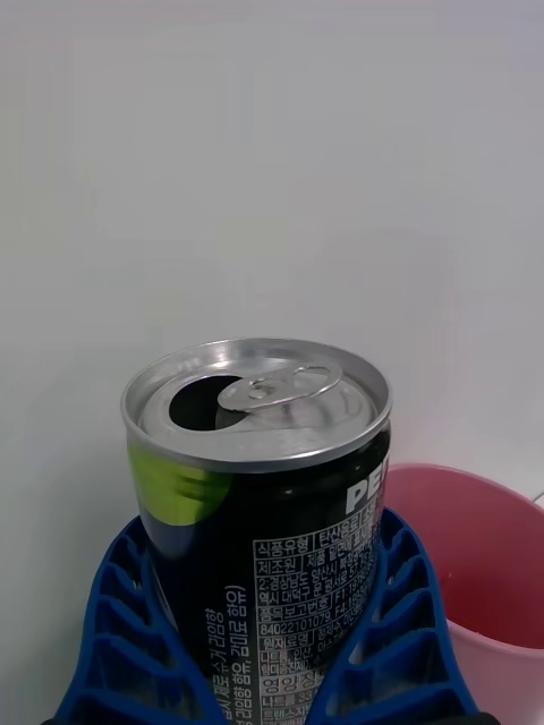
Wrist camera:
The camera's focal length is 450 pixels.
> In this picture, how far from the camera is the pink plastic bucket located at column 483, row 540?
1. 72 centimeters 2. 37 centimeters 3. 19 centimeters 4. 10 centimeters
2
